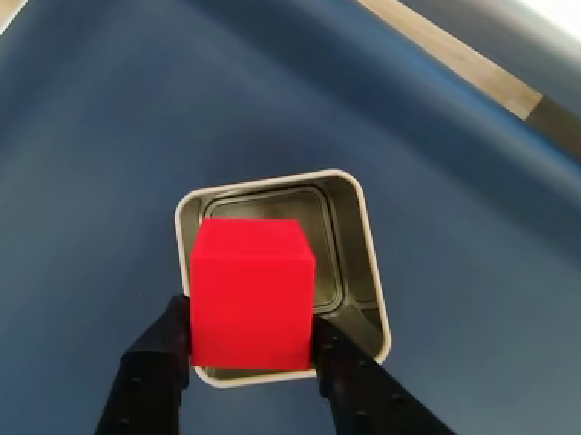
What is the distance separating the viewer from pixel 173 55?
0.19 meters

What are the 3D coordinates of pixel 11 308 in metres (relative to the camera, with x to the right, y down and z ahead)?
(-0.166, 0.055, 0.208)

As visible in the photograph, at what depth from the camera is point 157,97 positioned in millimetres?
197

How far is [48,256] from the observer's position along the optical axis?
205 mm

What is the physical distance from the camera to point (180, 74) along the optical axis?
0.20 m

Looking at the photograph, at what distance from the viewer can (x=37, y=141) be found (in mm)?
193

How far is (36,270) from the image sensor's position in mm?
206

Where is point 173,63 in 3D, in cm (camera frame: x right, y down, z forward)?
(-6.5, -8.6, 19.4)

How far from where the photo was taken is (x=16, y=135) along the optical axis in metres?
0.19

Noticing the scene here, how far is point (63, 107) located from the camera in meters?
0.19

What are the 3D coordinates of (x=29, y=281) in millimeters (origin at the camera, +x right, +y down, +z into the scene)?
(-153, 39, 207)

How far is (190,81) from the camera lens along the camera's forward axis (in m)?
0.20
